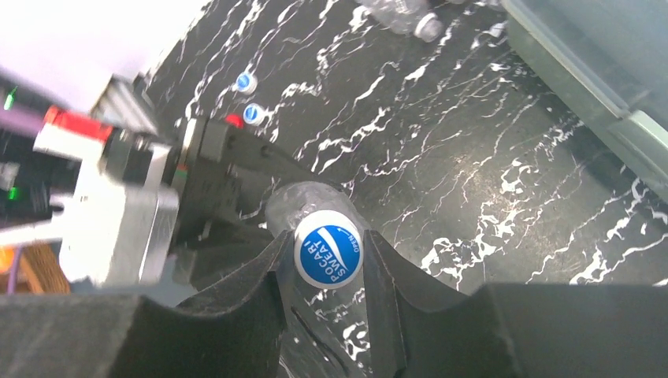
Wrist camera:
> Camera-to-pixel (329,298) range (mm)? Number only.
500
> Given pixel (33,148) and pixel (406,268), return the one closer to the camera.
pixel (406,268)
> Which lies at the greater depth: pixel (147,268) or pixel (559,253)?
pixel (559,253)
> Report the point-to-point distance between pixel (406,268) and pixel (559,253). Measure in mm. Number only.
394
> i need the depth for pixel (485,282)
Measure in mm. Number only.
427
